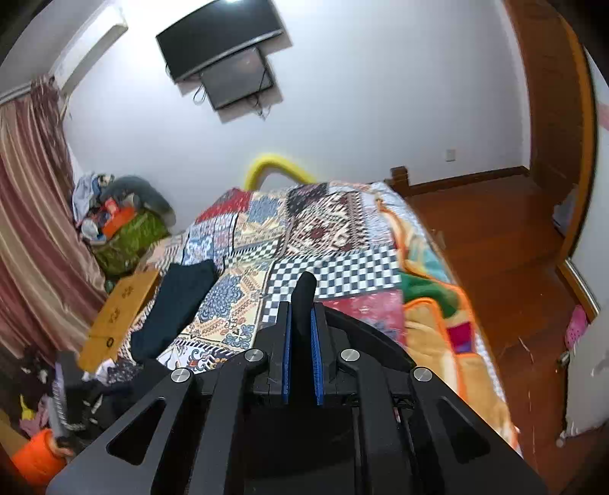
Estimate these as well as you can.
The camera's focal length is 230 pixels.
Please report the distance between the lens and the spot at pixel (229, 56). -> 96.0 cm
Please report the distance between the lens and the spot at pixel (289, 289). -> 45.4 cm
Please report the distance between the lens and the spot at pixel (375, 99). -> 115.8 cm
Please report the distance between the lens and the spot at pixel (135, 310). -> 71.0 cm
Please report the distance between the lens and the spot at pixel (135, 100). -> 111.8 cm
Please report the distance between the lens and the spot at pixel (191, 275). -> 64.9 cm
